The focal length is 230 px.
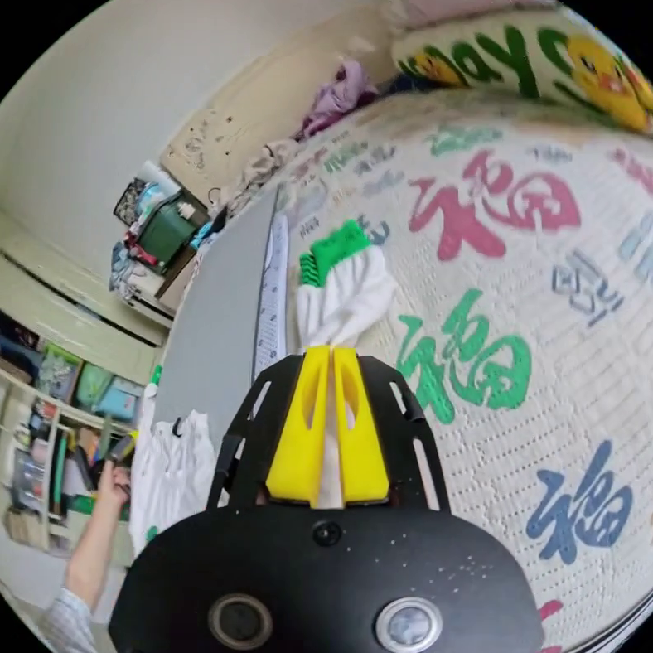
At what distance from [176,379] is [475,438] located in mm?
615

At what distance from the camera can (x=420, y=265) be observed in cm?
24.6

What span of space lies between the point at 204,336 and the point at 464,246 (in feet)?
1.74

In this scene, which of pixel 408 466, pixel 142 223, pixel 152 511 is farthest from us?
pixel 142 223

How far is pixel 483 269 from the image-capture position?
19.6cm

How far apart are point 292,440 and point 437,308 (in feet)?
0.62

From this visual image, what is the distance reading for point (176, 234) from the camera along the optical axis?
1.39 meters

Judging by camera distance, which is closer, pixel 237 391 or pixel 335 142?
pixel 237 391

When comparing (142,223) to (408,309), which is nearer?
(408,309)

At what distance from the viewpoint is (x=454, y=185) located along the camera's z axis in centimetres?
27.7

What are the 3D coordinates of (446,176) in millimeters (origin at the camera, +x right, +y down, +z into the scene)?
(182, -238, 297)

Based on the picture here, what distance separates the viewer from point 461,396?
158 mm

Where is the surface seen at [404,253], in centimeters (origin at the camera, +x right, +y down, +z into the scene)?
(9.4, -9.0, 26.9)

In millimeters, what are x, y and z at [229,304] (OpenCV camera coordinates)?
(-216, -52, 496)

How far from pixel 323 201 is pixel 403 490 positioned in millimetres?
564

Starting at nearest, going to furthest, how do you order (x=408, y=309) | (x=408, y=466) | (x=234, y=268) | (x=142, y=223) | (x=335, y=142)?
(x=408, y=466)
(x=408, y=309)
(x=234, y=268)
(x=335, y=142)
(x=142, y=223)

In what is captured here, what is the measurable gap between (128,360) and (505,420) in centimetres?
270.7

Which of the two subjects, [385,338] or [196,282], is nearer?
[385,338]

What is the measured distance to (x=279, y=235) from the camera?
544 millimetres

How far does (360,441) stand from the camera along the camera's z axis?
0.07 meters

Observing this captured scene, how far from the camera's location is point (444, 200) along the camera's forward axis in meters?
0.27

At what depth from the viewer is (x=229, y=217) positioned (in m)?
1.12

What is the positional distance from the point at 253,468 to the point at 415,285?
0.23 meters
